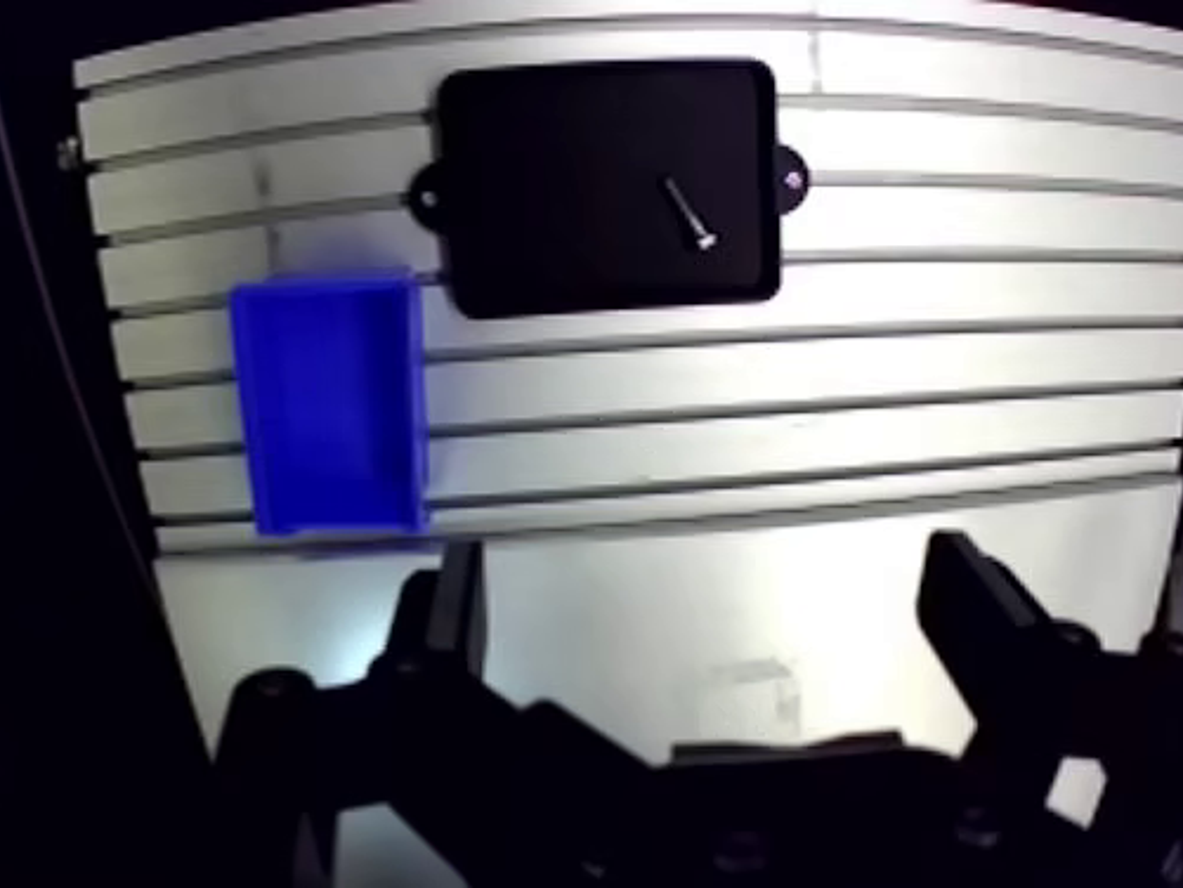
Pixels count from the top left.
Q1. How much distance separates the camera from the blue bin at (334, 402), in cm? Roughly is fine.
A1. Roughly 57 centimeters.

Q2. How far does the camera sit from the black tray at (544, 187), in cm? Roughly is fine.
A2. Approximately 52 centimeters.

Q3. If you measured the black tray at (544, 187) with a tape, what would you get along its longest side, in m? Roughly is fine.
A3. Around 0.24 meters long.

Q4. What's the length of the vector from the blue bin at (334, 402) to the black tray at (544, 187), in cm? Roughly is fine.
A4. roughly 19 centimeters

